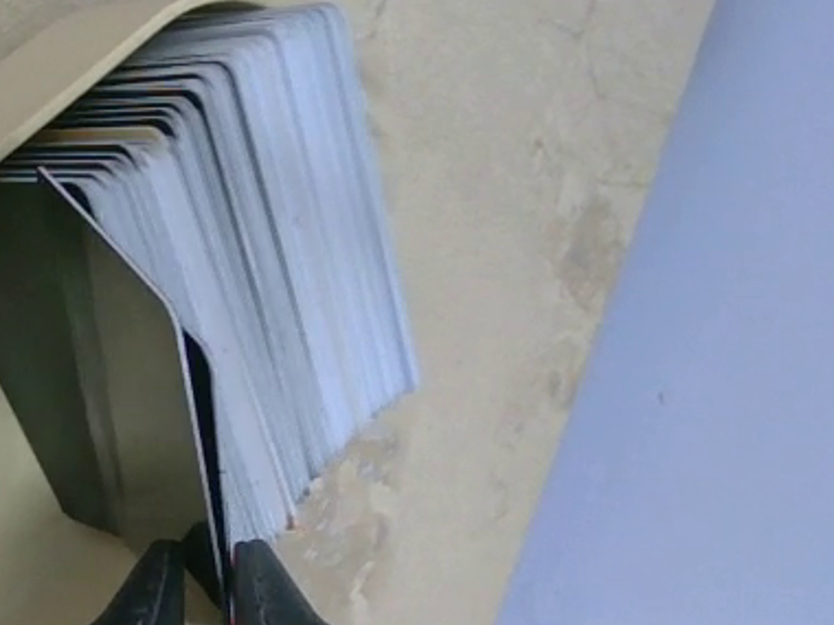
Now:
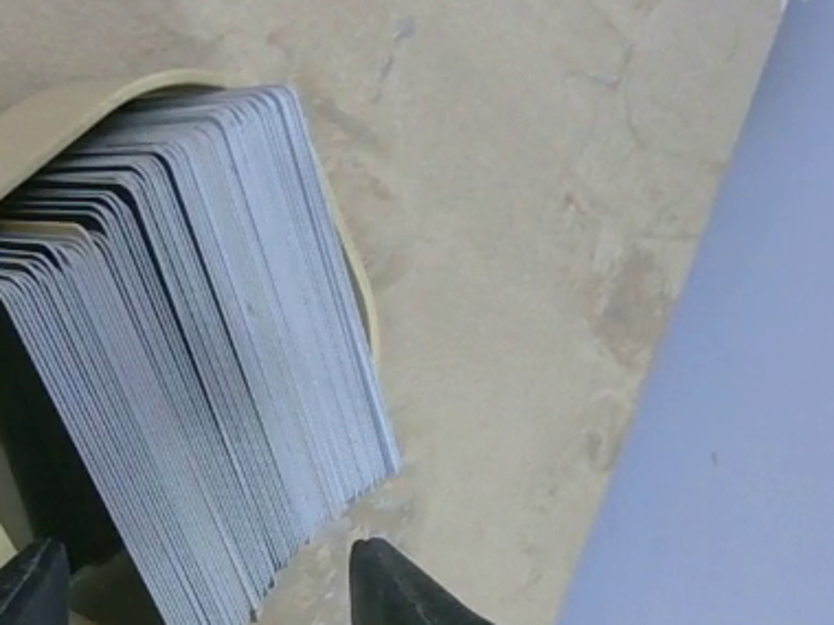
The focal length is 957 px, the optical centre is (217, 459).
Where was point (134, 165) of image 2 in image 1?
[200, 73]
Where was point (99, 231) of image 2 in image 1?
[171, 135]
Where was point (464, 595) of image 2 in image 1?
[439, 528]
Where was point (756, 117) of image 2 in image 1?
[698, 73]
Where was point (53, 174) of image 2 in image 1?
[112, 84]
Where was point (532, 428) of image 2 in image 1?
[501, 367]
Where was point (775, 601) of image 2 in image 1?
[722, 529]
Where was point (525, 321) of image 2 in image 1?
[498, 262]
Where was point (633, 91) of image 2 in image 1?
[595, 41]
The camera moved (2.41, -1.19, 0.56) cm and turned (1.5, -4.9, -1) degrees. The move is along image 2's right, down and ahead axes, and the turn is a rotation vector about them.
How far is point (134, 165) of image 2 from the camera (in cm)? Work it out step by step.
In image 1: (200, 73)
Lens distortion: small
With the camera's turn undone = (200, 73) rotated by (-1.5, 4.9, 1) degrees = (288, 101)
Disparity in x = 288 - 134 = 154 px
Pixels from centre = 288 - 217 = 71 px
Depth = (focal length × move right - pixels from centre × move ahead) / disparity = (957 × 2.41 - 71 × 0.56) / 154 = (2306.37 - 39.76) / 154 = 2266.61 / 154 = 14.7 cm
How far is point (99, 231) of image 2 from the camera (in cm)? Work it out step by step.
In image 1: (171, 135)
Lens distortion: small
With the camera's turn undone = (171, 135) rotated by (-1.5, 4.9, 1) degrees = (258, 163)
Disparity in x = 258 - 99 = 159 px
Pixels from centre = 258 - 217 = 41 px
Depth = (focal length × move right - pixels from centre × move ahead) / disparity = (957 × 2.41 - 41 × 0.56) / 159 = (2306.37 - 22.96) / 159 = 2283.41 / 159 = 14.4 cm
